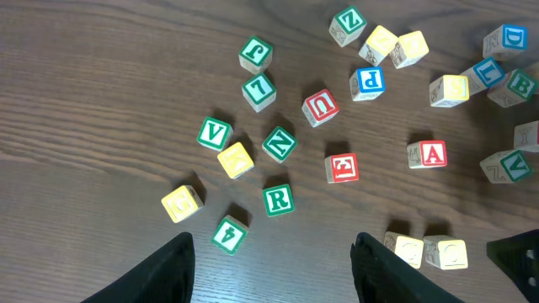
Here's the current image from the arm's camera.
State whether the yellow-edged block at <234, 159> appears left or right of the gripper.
left
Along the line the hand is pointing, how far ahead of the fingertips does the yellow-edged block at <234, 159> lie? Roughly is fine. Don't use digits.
nineteen centimetres
